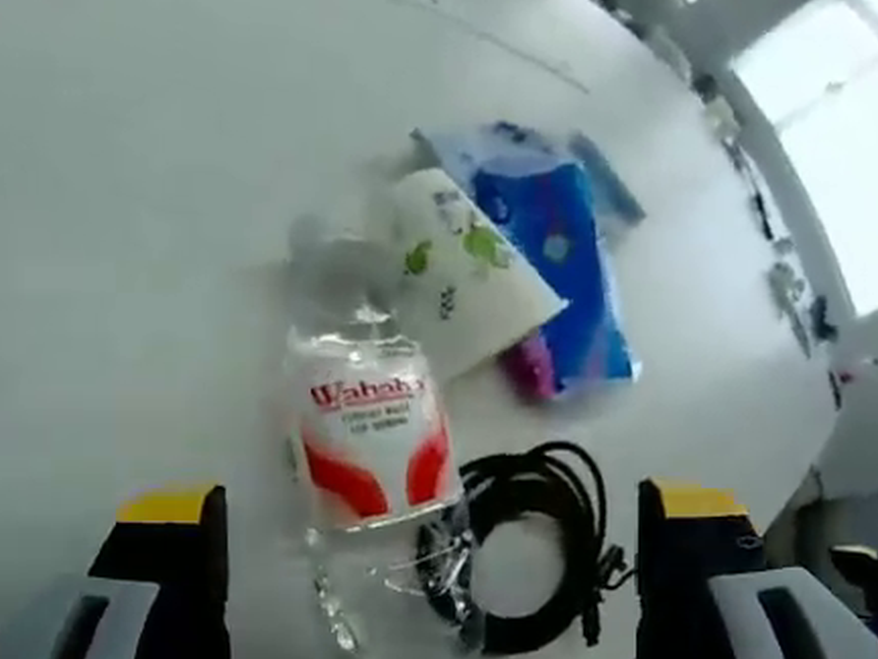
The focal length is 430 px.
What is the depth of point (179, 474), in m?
0.13
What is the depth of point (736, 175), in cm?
90.6
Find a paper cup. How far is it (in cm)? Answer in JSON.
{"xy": [468, 297], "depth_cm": 15.9}
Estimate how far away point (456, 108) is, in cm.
30.1
